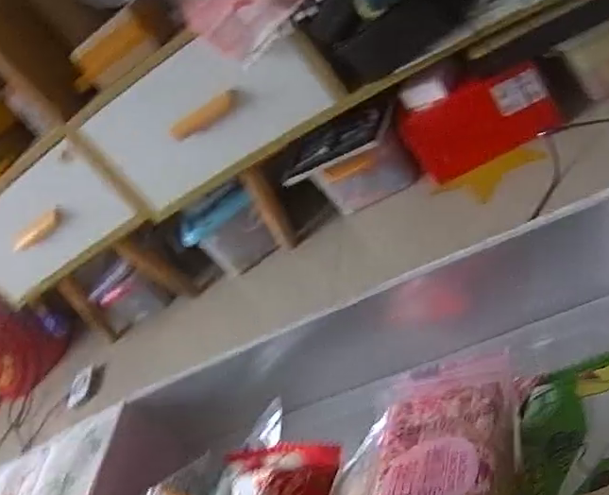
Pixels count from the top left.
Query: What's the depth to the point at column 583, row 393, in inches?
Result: ~7.3 in
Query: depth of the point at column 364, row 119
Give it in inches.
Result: ~41.7 in
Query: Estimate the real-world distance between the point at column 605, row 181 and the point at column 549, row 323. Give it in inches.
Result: ~25.5 in
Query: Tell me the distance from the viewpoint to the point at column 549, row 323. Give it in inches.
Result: ~10.8 in
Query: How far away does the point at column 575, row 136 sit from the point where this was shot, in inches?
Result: ~37.6 in
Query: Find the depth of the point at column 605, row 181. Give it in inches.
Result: ~33.2 in
